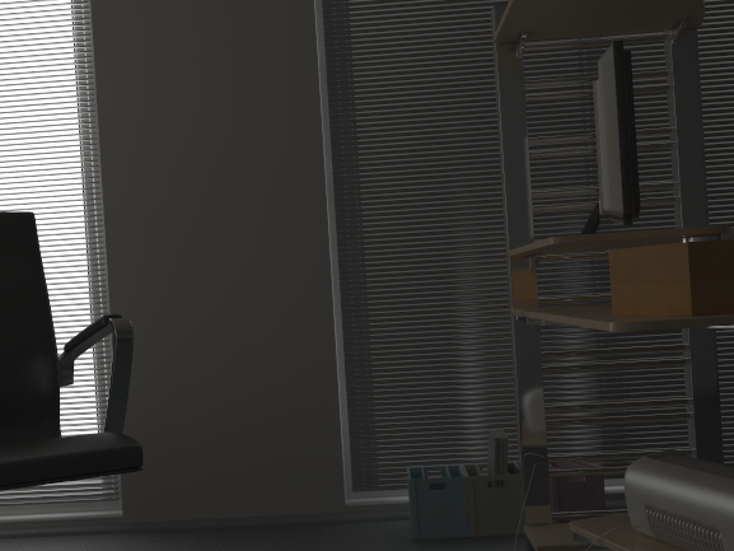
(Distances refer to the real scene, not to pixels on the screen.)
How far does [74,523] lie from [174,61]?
1.70 metres

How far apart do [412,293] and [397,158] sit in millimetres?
486

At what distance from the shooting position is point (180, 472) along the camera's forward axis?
157 inches

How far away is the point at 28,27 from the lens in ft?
13.8

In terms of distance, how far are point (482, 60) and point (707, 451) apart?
165 centimetres

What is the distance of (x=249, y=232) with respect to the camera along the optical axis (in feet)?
13.1

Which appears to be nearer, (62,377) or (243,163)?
(62,377)

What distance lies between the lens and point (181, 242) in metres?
4.00

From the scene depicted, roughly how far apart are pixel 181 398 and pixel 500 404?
1139 millimetres

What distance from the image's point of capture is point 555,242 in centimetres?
229

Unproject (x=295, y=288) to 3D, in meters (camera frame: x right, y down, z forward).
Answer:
(-0.25, 0.05, 3.99)

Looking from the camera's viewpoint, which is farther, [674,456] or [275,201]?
[275,201]

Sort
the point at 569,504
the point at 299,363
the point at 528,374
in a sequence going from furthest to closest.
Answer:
the point at 299,363, the point at 569,504, the point at 528,374

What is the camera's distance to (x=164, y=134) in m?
4.01

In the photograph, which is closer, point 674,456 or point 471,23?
point 674,456

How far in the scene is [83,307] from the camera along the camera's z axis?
4.18 m

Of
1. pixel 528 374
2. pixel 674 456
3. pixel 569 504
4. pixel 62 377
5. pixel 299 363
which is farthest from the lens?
pixel 299 363

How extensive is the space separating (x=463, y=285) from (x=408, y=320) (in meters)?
0.23

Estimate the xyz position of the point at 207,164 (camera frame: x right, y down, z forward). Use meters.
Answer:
(-0.57, -0.39, 4.00)

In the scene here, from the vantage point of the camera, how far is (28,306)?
257cm

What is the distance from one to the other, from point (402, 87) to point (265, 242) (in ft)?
2.44

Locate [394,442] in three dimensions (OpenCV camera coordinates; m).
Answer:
(0.10, 0.60, 4.05)

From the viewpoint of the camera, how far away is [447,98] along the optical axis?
4.06 meters
